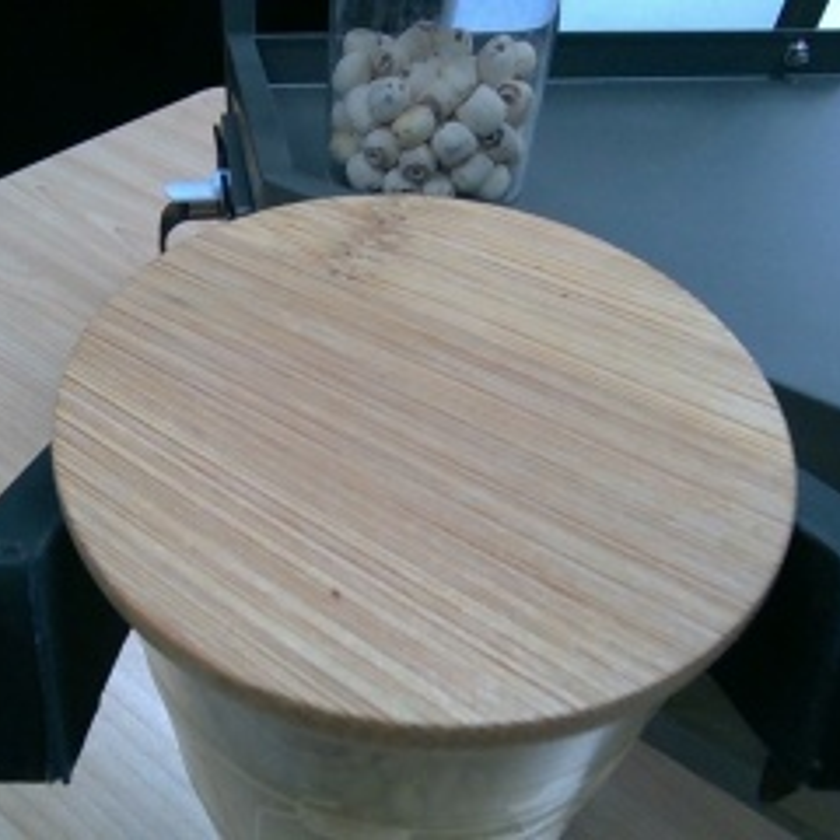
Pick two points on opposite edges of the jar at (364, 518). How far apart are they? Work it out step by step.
True size ≈ 5.1 cm
Opposite edges: (68, 518), (792, 518)
Size in the image = 792 - 68 = 724 px
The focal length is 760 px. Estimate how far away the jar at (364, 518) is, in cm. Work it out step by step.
Depth = focal length × true size / size in the image = 760 × 5.1 / 724 = 5.4 cm
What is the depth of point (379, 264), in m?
0.07
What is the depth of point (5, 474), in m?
0.32
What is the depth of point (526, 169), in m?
0.25
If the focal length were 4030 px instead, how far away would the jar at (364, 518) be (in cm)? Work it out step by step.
Depth = focal length × true size / size in the image = 4030 × 5.1 / 724 = 28.4 cm
